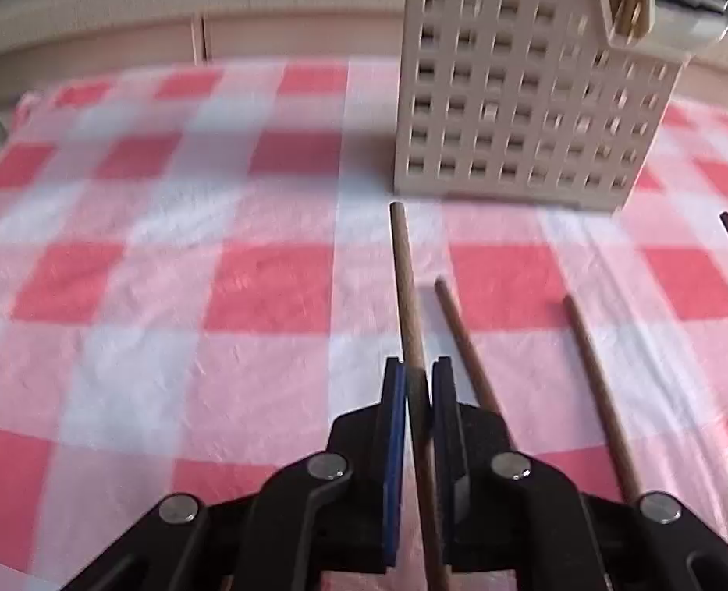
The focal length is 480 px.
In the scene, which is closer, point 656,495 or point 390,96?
point 656,495

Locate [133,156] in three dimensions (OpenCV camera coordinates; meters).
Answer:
(-0.159, -0.090, 0.292)

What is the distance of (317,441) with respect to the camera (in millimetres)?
167

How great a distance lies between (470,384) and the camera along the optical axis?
0.597ft

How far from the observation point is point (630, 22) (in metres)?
0.215

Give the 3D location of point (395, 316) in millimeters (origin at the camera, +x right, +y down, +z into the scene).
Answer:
(14, 9, 207)

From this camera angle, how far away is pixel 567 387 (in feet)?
0.593

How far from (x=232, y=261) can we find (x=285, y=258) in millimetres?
26

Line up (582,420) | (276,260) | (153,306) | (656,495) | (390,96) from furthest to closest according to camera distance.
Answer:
(390,96), (276,260), (153,306), (582,420), (656,495)

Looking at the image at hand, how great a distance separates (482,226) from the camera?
0.248 m

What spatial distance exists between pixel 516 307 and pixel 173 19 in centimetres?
38.0

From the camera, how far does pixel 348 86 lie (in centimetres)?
36.3

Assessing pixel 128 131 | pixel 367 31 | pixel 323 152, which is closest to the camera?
pixel 323 152

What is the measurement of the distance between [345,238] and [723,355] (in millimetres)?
200

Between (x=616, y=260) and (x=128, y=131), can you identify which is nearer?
(x=616, y=260)

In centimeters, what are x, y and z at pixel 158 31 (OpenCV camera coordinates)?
(-19.7, -23.6, 36.9)

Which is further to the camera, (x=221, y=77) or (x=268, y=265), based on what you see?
(x=221, y=77)

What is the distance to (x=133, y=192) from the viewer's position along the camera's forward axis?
0.867 ft

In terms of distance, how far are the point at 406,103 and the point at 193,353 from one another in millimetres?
150

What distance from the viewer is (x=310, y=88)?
360 mm

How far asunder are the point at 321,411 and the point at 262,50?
1.160ft

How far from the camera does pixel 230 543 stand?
6.9 cm

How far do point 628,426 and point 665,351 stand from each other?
0.049m
